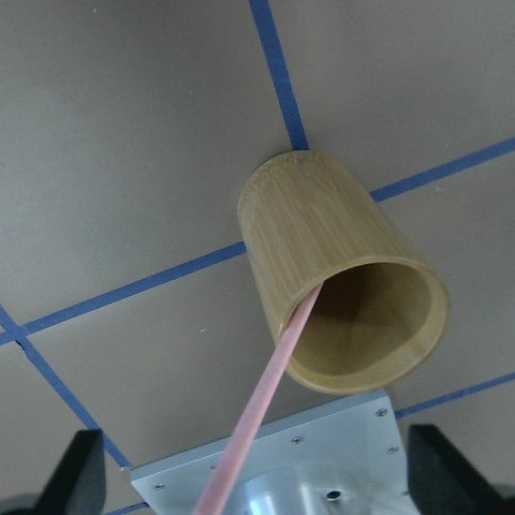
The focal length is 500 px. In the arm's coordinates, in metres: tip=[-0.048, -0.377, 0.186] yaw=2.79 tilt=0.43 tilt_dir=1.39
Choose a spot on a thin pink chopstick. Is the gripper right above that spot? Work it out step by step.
Thin pink chopstick: at (215, 498)
Where the gripper would land: (209, 202)
Gap right in the picture ~ -0.013 m
Gap up in the picture ~ -0.015 m
Picture right, in the arm's axes = (cos(yaw), sin(yaw)) = (cos(2.79), sin(2.79)) = (-0.939, 0.344)
Picture up, in the arm's axes = (-sin(yaw), cos(yaw)) = (-0.344, -0.939)
Move = gap right * picture right + gap up * picture up = -0.013 * (-0.939, 0.344) + (-0.015) * (-0.344, -0.939) = (0.017, 0.010) m
Goal = tip + move = (-0.048, -0.377) + (0.017, 0.010) = (-0.031, -0.367) m
Length of the move = sqrt(0.017**2 + 0.010**2) = 0.01972 m
Lined up (within 0.02 m)? 0.01972 < 0.02, so yes
